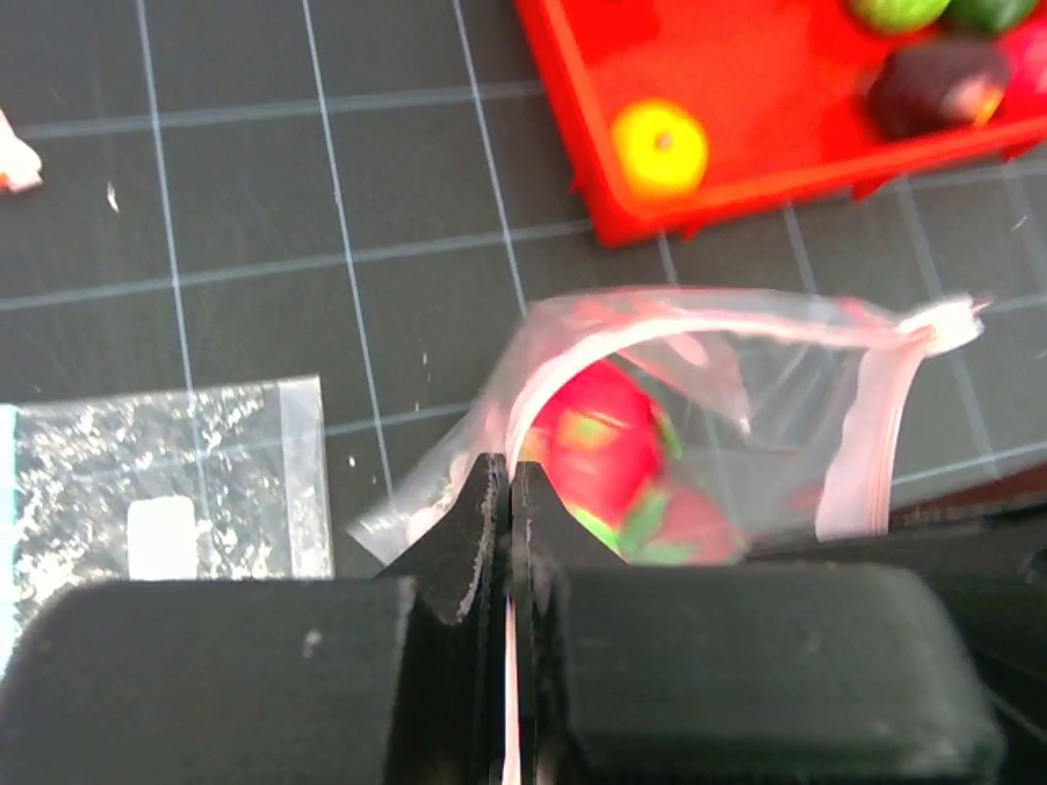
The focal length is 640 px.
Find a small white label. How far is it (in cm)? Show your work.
Position in the image: (161, 524)
Opposite edges: (127, 540), (196, 536)
Size in the image = sqrt((196 - 127)^2 + (540 - 536)^2) = 69 px
Actual size: about 3.7 cm
Depth = focal length * actual size / size in the image = 640 * 3.7 / 69 = 34.3 cm
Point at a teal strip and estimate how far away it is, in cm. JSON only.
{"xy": [8, 416], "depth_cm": 35.5}
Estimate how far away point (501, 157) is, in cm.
44.0
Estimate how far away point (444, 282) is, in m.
0.417
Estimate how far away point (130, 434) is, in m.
0.366
